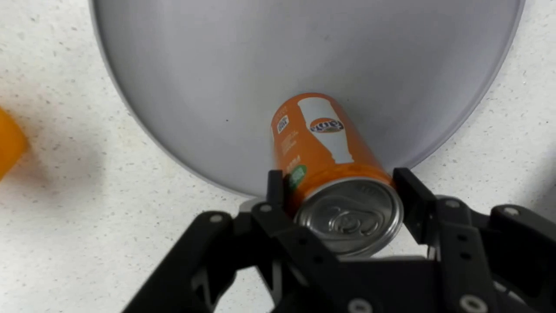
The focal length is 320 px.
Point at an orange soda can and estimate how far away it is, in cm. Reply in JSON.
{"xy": [344, 201], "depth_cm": 14.8}
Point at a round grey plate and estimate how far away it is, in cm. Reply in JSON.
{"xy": [211, 59], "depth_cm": 20.8}
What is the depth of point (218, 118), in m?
0.23
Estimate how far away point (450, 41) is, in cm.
22.2
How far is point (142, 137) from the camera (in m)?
0.23
